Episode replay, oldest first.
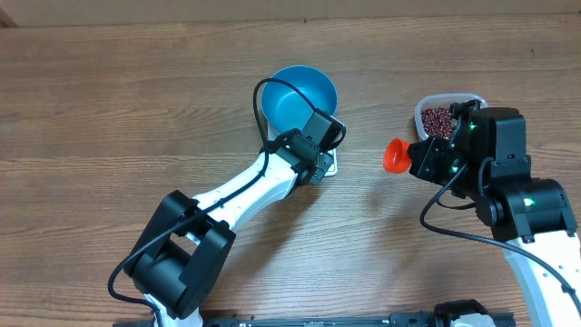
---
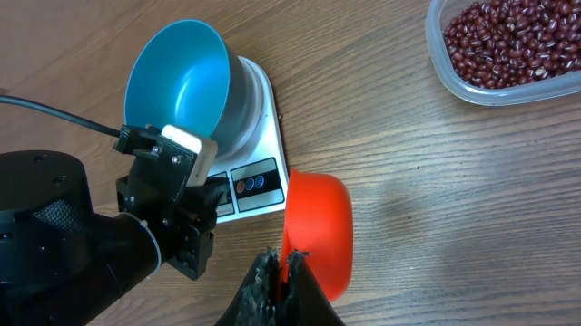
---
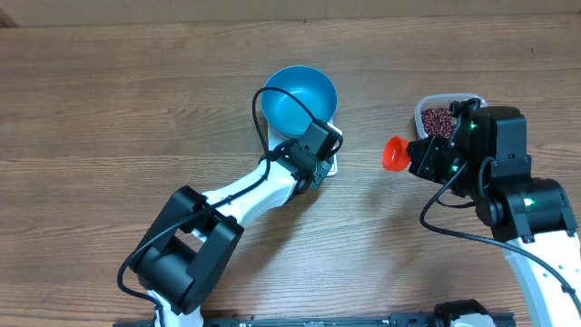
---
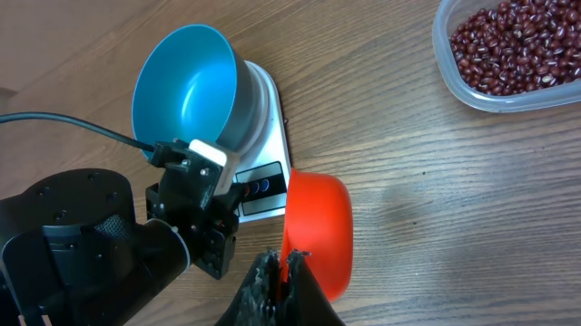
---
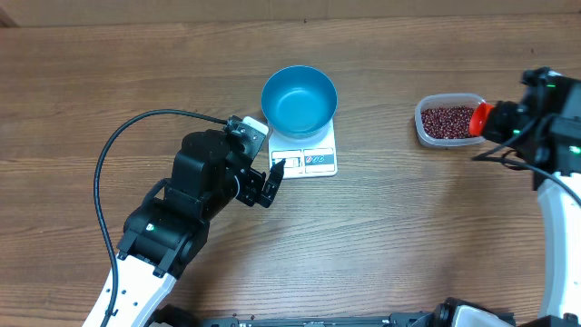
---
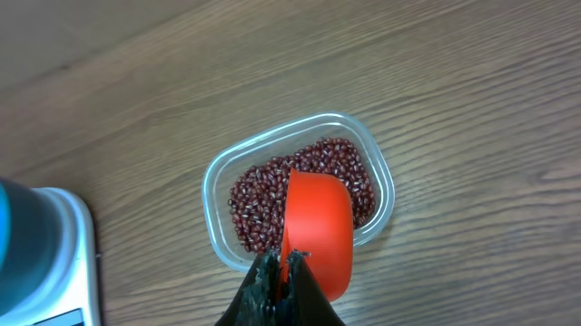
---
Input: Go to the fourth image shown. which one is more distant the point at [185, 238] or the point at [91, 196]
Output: the point at [185, 238]
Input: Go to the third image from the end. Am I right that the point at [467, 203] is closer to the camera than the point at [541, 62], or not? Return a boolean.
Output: false
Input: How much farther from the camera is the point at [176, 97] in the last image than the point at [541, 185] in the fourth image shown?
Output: 14.8 cm
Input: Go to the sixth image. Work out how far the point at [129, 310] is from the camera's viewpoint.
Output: 32.9 cm
